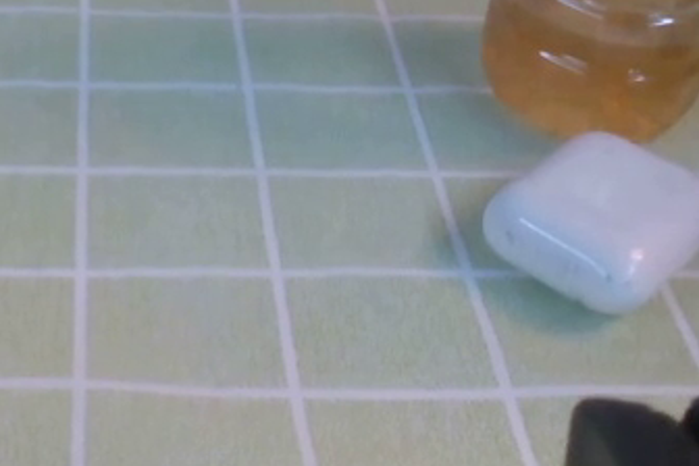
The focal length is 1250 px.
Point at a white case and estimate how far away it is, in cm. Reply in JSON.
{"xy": [604, 219], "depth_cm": 29.3}
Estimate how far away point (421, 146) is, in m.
0.342
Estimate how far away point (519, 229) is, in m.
0.297
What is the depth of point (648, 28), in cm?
32.0
